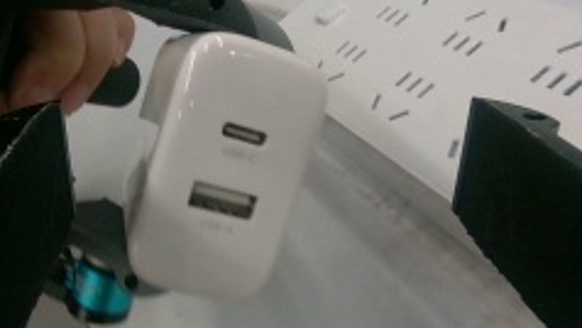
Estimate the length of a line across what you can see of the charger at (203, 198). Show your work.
True span ≈ 6.5 cm
Opposite edges: (173, 291), (256, 42)
Span in pixels = sqrt((256 - 173)^2 + (291 - 42)^2) = 262 px
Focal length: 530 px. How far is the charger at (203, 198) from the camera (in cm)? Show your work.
Depth = focal length * true span / span in pixels = 530 * 6.5 / 262 = 13.1 cm
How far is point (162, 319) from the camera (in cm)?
24.2
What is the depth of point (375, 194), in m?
0.223
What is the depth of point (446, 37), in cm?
21.6
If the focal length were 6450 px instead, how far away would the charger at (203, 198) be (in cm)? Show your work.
Depth = focal length * true span / span in pixels = 6450 * 6.5 / 262 = 160.0 cm
